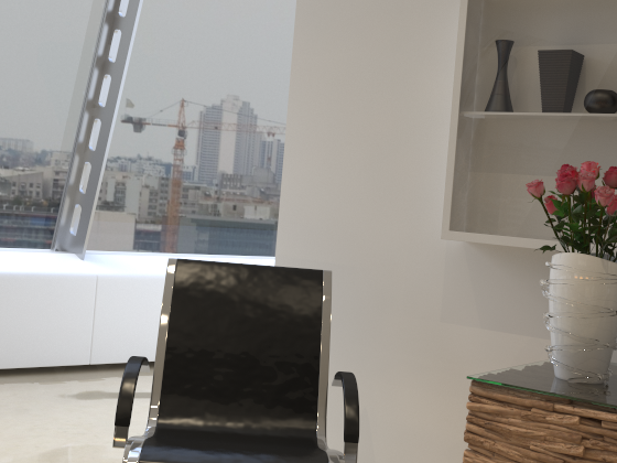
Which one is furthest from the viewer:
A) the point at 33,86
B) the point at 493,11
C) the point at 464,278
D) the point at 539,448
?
the point at 33,86

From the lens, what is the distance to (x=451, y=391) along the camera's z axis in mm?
3712

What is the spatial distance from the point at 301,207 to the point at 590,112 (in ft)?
4.47

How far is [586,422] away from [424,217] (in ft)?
4.40

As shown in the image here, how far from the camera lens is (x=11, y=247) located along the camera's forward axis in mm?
6390

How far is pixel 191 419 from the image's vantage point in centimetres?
343

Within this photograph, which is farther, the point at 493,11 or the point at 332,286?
the point at 332,286

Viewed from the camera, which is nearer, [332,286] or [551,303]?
[551,303]

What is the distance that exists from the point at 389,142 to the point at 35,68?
3.02 metres

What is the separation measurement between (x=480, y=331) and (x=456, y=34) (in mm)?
1128

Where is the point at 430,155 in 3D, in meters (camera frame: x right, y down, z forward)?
(0.47, -0.29, 3.79)

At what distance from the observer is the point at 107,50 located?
6.24 meters

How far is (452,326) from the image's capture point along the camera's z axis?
3714 millimetres

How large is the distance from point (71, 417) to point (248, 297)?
188 cm

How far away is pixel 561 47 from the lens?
330cm

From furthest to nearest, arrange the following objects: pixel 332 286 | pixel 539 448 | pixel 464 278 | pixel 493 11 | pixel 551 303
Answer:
pixel 332 286
pixel 464 278
pixel 493 11
pixel 551 303
pixel 539 448

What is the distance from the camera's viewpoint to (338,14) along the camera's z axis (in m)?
4.06

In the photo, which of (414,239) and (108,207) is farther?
(108,207)

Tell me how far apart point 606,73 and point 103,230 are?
4.33 m

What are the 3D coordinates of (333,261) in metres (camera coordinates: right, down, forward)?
(0.10, 0.12, 4.05)

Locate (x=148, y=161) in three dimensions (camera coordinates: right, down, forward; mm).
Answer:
(-1116, -488, 6778)

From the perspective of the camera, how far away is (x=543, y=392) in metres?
2.68

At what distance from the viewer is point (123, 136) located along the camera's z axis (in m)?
6.59
